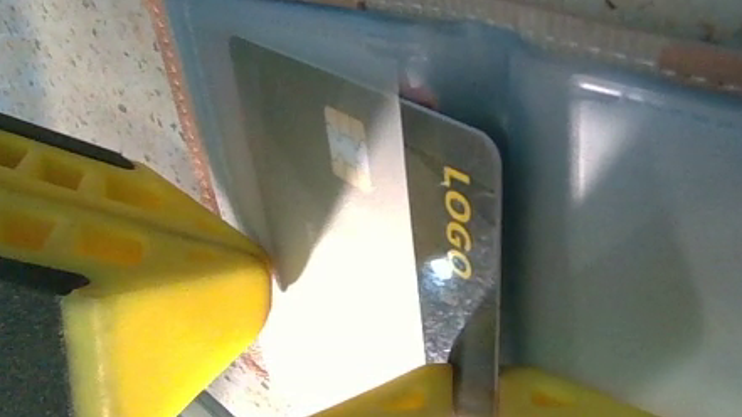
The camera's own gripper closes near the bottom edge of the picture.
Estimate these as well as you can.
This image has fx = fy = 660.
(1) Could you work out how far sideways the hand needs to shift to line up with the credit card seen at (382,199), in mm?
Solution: left by 14 millimeters
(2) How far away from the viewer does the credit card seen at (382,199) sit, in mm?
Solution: 97 millimeters
